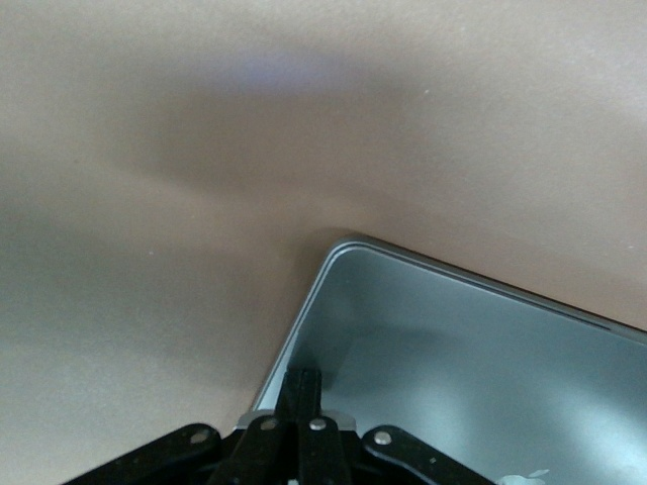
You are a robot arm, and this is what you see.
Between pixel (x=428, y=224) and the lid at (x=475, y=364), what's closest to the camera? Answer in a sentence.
Comparing pixel (x=428, y=224) and the lid at (x=475, y=364), the smaller distance from the camera belongs to pixel (x=428, y=224).
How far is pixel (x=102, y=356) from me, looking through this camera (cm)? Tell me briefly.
Pixel (x=102, y=356) is at a depth of 15.4 centimetres.
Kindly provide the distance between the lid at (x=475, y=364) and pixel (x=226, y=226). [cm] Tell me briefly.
Straight-line distance, the lid at (x=475, y=364) to pixel (x=226, y=226): 12.2 centimetres.
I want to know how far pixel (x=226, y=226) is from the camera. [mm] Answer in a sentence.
From the viewpoint of this photo, pixel (x=226, y=226) is 130 millimetres away.
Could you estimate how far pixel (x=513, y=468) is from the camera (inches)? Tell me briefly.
The camera sees pixel (x=513, y=468) at a depth of 8.7 inches.
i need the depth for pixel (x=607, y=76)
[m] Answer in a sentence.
The estimated depth of pixel (x=607, y=76) from the camera is 0.115 metres.
